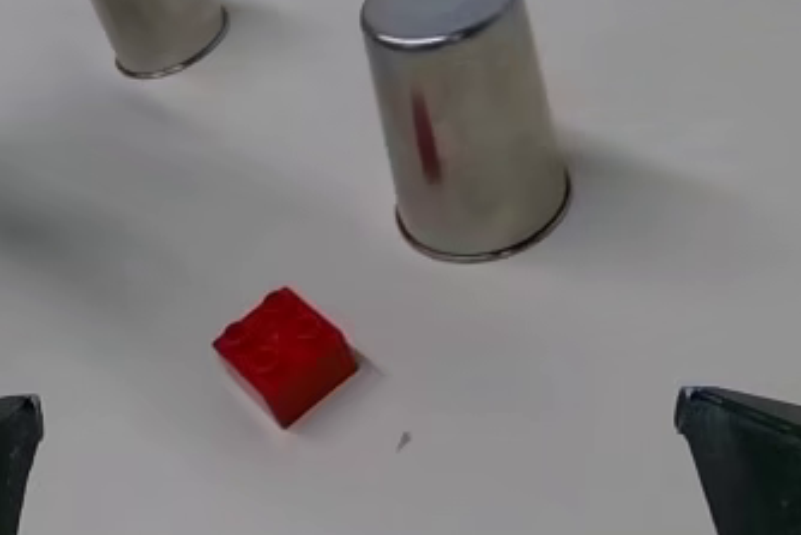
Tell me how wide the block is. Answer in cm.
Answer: 3.1
